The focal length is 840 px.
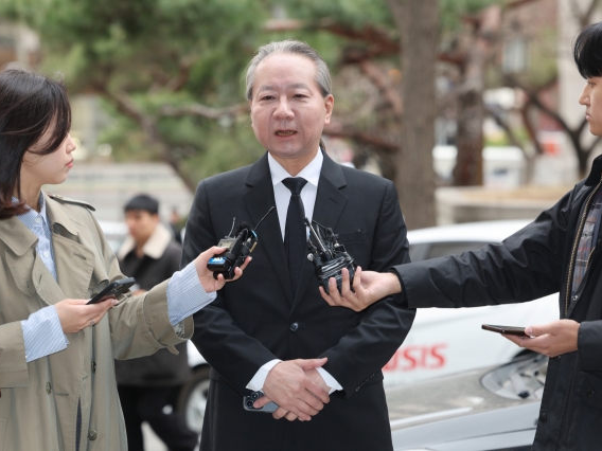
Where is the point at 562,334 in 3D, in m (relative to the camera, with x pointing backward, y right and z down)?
(-2.39, 0.74, 0.31)

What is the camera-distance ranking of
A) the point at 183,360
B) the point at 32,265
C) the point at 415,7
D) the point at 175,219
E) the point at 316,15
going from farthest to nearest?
the point at 175,219 → the point at 316,15 → the point at 415,7 → the point at 183,360 → the point at 32,265

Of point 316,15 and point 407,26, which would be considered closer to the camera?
point 407,26

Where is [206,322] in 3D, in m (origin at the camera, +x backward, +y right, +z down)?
(-2.74, -0.31, 0.32)

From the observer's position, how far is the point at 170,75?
13.8 meters

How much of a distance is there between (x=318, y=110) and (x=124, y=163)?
65.6 ft

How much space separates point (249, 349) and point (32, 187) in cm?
86

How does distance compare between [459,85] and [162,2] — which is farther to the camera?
[459,85]

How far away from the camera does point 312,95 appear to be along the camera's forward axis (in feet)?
9.30

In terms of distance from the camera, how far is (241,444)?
276cm

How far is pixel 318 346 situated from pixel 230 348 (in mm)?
293

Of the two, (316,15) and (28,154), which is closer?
(28,154)

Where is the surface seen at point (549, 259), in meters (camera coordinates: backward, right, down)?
(-2.83, 0.83, 0.12)

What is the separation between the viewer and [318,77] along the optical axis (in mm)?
2870

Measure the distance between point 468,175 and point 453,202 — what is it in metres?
3.29

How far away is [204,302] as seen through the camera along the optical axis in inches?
105

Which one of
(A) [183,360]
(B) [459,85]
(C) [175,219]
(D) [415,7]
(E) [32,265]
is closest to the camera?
(E) [32,265]

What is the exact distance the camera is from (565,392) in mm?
2474

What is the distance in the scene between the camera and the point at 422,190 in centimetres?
933

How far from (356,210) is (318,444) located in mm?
779

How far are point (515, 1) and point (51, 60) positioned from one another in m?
7.28

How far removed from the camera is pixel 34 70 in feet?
9.12

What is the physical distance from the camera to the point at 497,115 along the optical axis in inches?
751
